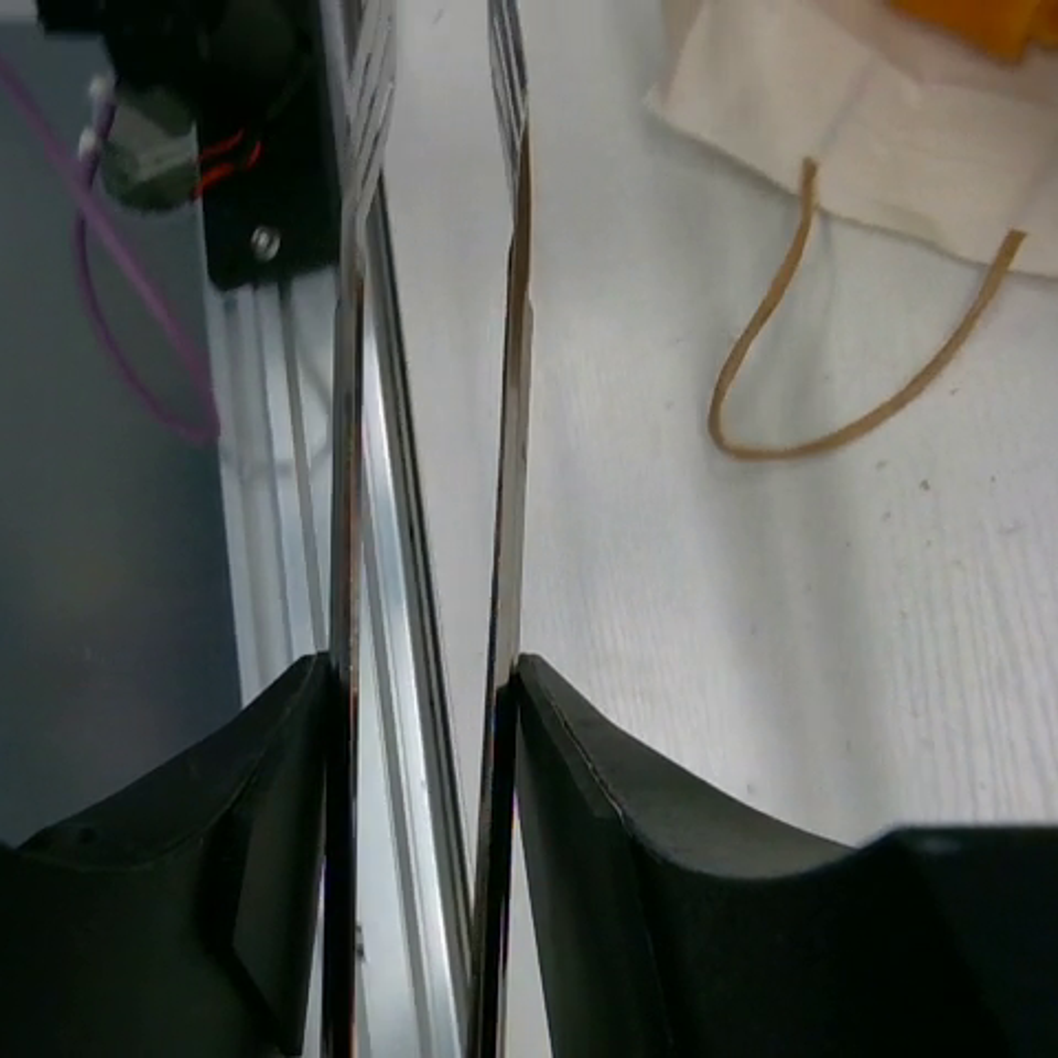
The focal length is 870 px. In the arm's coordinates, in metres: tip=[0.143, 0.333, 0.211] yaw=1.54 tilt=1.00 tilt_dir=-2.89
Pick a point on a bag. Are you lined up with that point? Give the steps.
Bag: pixel (867, 111)
Where the gripper would land, going straight down: (639, 619)
Offset right in the picture ~ 0.085 m
Offset up in the picture ~ 0.178 m
Picture right, in the arm's axes = (cos(yaw), sin(yaw)) = (cos(1.54), sin(1.54)) = (0.031, 1.000)
Picture up, in the arm's axes = (-sin(yaw), cos(yaw)) = (-1.000, 0.031)
Move = offset right * picture right + offset up * picture up = 0.085 * (0.031, 1.000) + 0.178 * (-1.000, 0.031) = (-0.175, 0.091) m
Goal = tip + move = (0.143, 0.333) + (-0.175, 0.091) = (-0.032, 0.424) m
Distance to move = sqrt((-0.175)**2 + 0.091**2) = 0.197 m
Lined up (within 0.02 m)? 0.197 >= 0.02, so no
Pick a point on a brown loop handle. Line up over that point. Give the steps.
Brown loop handle: pixel (878, 417)
Where the gripper would land, going straight down: (639, 619)
Offset right in the picture ~ 0.085 m
Offset up in the picture ~ 0.071 m
Picture right, in the arm's axes = (cos(yaw), sin(yaw)) = (cos(1.54), sin(1.54)) = (0.031, 1.000)
Picture up, in the arm's axes = (-sin(yaw), cos(yaw)) = (-1.000, 0.031)
Move = offset right * picture right + offset up * picture up = 0.085 * (0.031, 1.000) + 0.071 * (-1.000, 0.031) = (-0.068, 0.087) m
Goal = tip + move = (0.143, 0.333) + (-0.068, 0.087) = (0.075, 0.420) m
Distance to move = sqrt((-0.068)**2 + 0.087**2) = 0.110 m
Lined up already (within 0.02 m)? 0.110 >= 0.02, so no
